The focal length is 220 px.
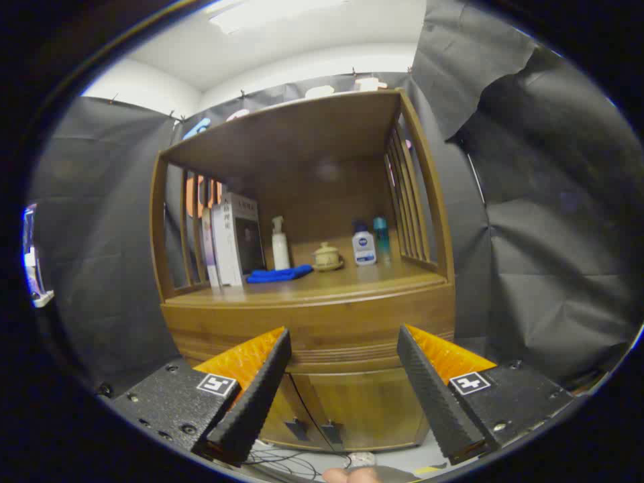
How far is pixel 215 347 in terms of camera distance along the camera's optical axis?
1.007 ft

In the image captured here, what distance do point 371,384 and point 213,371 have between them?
28.8cm

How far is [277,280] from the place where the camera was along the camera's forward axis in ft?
1.672

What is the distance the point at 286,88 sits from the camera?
3.565ft

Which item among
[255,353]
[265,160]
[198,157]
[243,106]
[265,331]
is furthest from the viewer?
[243,106]

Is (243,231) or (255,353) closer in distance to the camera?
(255,353)

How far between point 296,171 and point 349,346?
0.599 metres

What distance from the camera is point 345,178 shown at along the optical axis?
0.638 m

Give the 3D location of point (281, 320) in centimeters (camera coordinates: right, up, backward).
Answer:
(-6.0, -12.8, -28.6)

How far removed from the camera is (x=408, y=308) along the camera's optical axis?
0.254 m

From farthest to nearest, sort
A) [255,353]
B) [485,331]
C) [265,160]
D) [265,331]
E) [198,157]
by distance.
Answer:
1. [485,331]
2. [265,160]
3. [198,157]
4. [265,331]
5. [255,353]

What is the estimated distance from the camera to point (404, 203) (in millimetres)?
446

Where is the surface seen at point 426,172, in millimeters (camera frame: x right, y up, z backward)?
(147, 116, -269)

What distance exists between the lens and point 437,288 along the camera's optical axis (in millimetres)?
248

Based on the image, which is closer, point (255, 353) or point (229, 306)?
point (255, 353)

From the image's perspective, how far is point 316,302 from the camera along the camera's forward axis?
0.933ft

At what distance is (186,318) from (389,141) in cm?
63.6

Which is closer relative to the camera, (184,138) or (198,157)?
(198,157)

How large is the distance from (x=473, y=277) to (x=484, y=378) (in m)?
0.850

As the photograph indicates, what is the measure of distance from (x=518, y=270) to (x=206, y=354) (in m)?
0.959

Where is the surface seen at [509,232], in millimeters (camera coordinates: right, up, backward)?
(691, 44, -576)

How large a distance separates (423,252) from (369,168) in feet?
1.247

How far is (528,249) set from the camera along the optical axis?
49.1 centimetres
